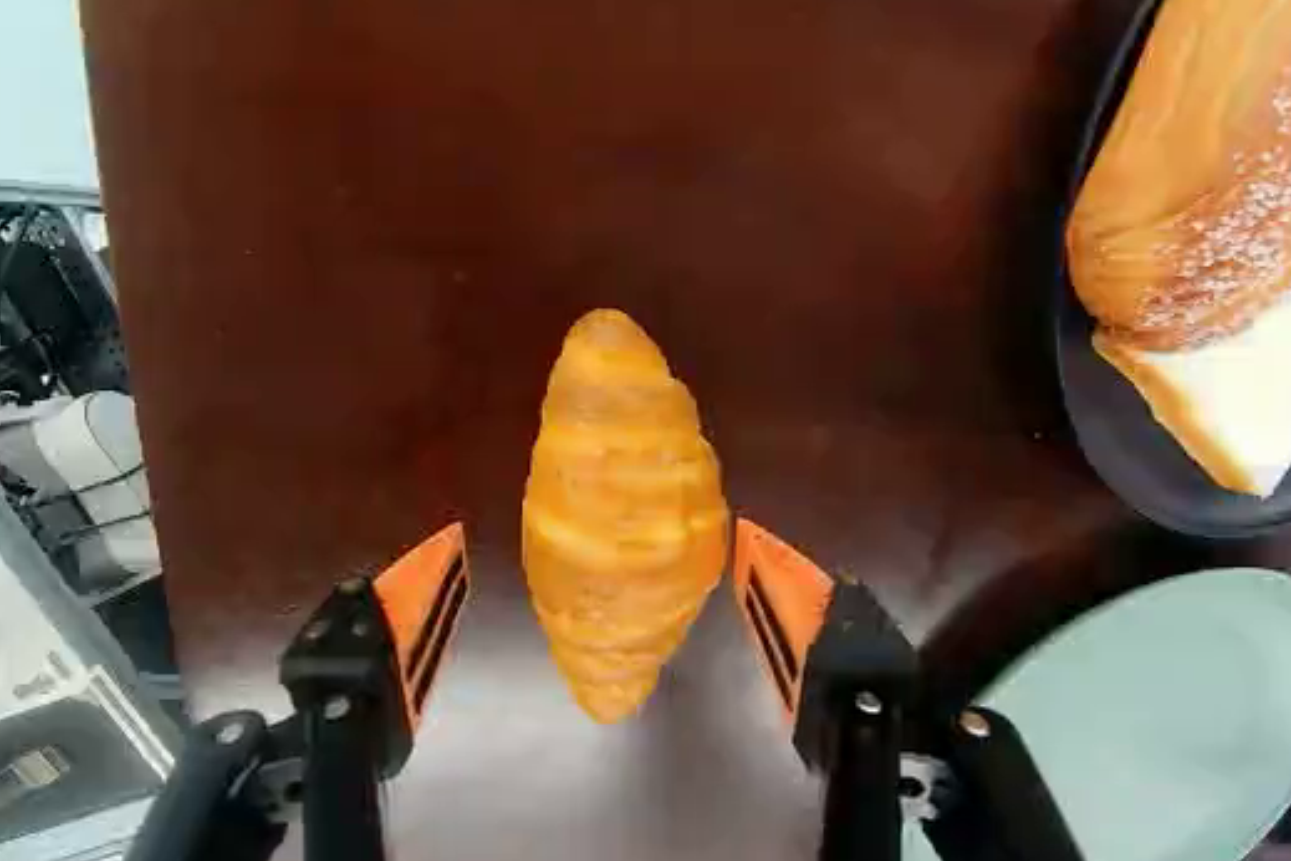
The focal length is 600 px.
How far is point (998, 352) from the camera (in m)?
0.224
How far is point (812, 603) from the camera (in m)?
0.150
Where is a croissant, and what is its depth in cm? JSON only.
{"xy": [628, 503], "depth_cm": 17.3}
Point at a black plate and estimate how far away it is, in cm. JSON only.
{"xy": [1147, 471], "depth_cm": 24.2}
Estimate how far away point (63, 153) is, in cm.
71.7
